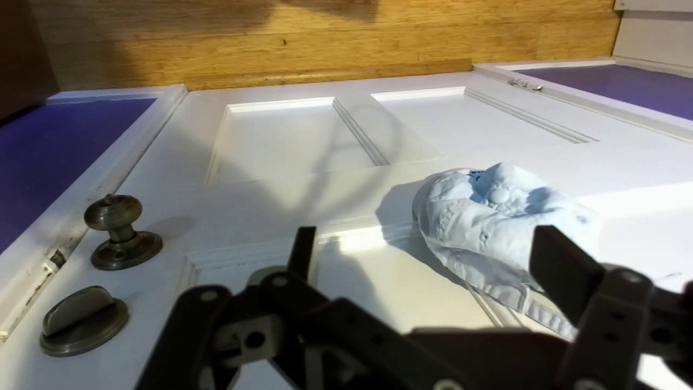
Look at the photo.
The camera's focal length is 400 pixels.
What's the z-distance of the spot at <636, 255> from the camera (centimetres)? That's 41.4 centimetres.
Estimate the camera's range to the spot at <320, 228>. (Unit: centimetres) The camera is 47.1 centimetres from the spot at <320, 228>.
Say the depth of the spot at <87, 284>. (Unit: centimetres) Approximately 38.5 centimetres.
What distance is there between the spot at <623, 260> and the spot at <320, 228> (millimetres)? 323 millimetres
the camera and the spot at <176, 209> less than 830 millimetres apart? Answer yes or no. Yes
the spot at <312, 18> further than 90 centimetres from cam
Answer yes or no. Yes
